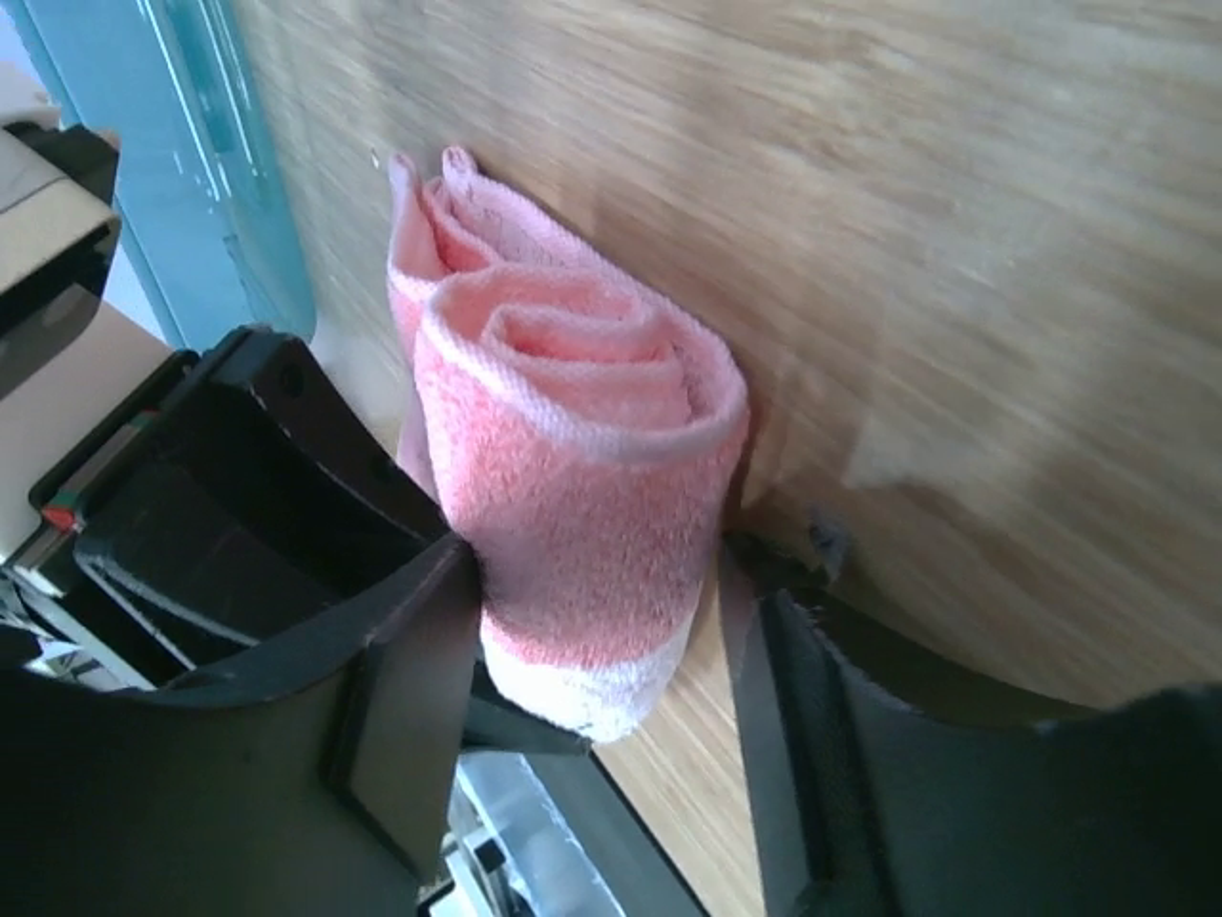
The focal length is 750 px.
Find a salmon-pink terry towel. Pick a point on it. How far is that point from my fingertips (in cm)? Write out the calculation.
Where the fingertips would meet: pixel (599, 548), depth ~ 14.9 cm
Salmon-pink terry towel: pixel (575, 447), depth ~ 11.4 cm
Forward = object depth - fingertip depth = 11.4 - 14.9 = -3.5 cm
Right of the fingertips ~ -0.3 cm
Down from the fingertips ~ -1.9 cm
Distance = sqrt(forward**2 + right**2 + down**2) = sqrt((-3.5)**2 + (-0.3)**2 + (-1.9)**2) = 4.0 cm
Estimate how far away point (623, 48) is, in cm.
11.8
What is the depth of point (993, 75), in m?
0.074
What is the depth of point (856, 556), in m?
0.121
